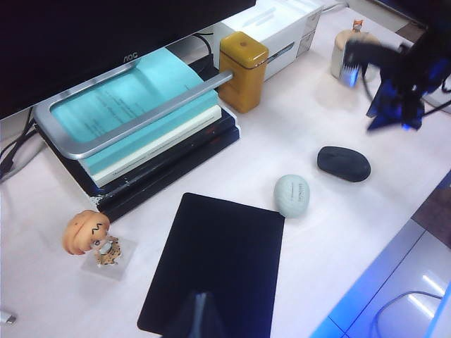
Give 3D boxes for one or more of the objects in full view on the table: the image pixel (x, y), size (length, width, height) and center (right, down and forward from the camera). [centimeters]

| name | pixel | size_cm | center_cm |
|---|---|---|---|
| white oval object | [292, 193] | [6.3, 5.4, 5.1] | [11.0, 5.1, 53.8] |
| black computer mouse | [349, 165] | [9.4, 5.8, 3.1] | [21.8, -0.7, 59.7] |

